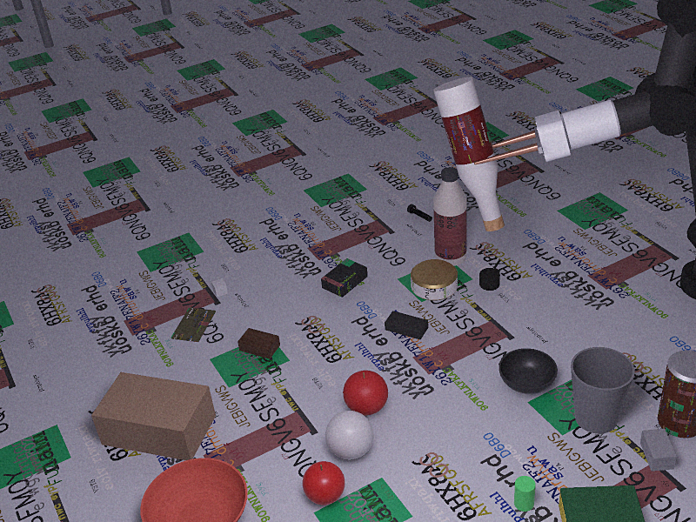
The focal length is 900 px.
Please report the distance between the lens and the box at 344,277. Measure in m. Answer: Roughly 1.66 meters from the viewpoint.
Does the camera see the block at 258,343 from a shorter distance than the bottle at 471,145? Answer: no
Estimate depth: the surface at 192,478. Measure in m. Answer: The depth is 1.32 meters.
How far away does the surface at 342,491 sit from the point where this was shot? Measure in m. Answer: I'd say 1.27 meters.
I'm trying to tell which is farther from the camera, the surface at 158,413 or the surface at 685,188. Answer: The surface at 685,188 is farther.
